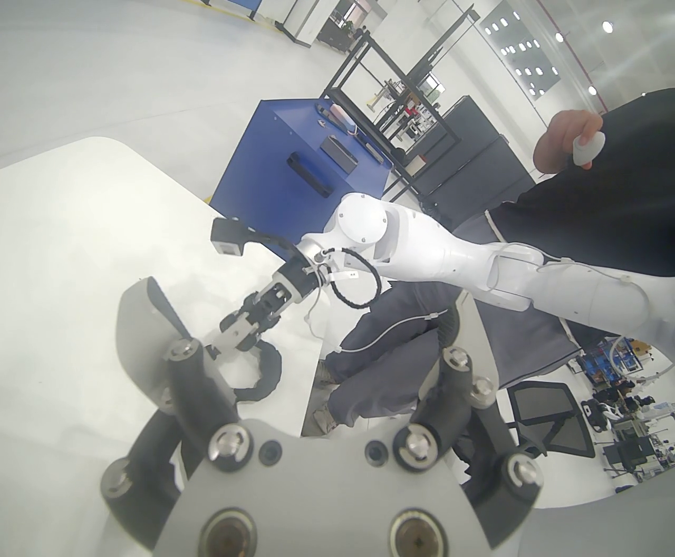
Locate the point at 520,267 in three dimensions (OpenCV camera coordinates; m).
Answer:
(0.329, -0.018, 0.421)

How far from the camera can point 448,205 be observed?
4340 millimetres

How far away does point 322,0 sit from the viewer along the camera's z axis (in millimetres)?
4465

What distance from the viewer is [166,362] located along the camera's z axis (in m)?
0.08

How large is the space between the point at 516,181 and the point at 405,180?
338.2 centimetres

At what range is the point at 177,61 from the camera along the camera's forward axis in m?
2.07

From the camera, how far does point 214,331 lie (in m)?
0.41

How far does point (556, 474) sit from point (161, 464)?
12.963ft

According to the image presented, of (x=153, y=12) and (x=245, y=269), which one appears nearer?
(x=245, y=269)

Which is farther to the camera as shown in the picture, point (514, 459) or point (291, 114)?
point (291, 114)

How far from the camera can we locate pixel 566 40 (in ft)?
13.02

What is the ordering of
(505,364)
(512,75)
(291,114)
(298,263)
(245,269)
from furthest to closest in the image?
(512,75) → (291,114) → (505,364) → (245,269) → (298,263)

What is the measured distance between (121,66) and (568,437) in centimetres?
356.6

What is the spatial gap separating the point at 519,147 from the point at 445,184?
8.040 ft

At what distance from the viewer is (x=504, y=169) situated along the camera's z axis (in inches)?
153.53

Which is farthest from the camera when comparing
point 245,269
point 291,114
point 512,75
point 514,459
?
point 512,75

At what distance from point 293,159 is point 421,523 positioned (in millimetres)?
693

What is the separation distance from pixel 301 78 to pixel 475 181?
133.23 inches

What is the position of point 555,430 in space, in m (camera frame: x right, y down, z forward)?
(1.218, 0.814, 1.256)

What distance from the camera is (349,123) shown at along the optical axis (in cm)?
105.5

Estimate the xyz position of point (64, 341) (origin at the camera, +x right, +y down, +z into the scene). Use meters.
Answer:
(-0.322, 0.076, 0.287)

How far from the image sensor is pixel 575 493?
2.41 meters

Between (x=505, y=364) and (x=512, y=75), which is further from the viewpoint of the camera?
(x=512, y=75)
